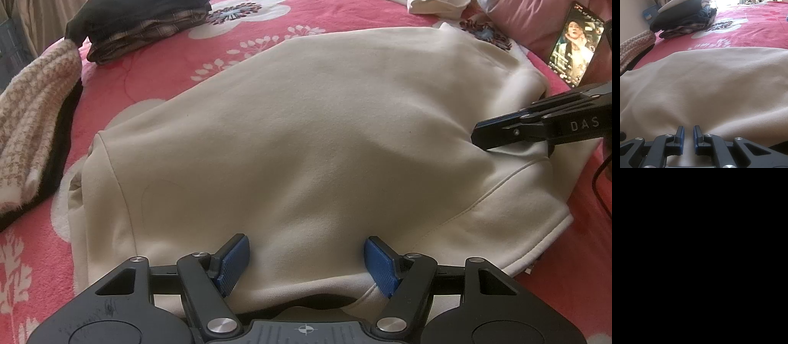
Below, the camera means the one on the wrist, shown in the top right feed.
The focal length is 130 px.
**Is it more than 62 centimeters from the camera to the houndstooth knit garment located at (623, 57)?**
No

**Which of these two is further from the camera: the cream sweatshirt located at (718, 85), the spot at (666, 38)?**
The spot at (666, 38) is further.

**Report the depth value at the spot at (631, 133). [cm]**
18.0 centimeters or so.

**Quick one: depth of the spot at (702, 153) in cm?**
The spot at (702, 153) sits about 8.8 centimeters away.

**distance from camera to the spot at (678, 129) in cm?**
Somewhere near 11.3 centimeters.

**please estimate depth for the spot at (717, 124)
[cm]**
Estimated at 14.6 centimeters.

**Quick one: depth of the spot at (768, 26) in cm?**
The camera is 38.9 centimeters from the spot at (768, 26).

